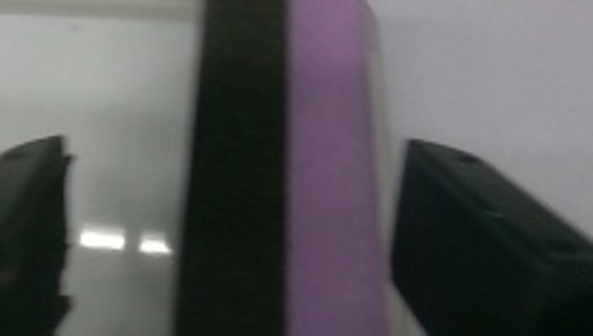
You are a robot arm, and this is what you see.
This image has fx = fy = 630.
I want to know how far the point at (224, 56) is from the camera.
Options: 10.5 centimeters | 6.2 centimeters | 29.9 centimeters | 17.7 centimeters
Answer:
10.5 centimeters
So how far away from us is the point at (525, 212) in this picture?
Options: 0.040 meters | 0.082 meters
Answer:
0.082 meters
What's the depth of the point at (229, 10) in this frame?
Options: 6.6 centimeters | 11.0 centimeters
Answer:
11.0 centimeters
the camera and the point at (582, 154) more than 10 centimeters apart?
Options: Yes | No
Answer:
Yes
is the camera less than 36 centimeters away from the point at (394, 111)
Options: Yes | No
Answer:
Yes
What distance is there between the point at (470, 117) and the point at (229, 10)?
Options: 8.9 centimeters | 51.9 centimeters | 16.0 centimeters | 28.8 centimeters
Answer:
8.9 centimeters
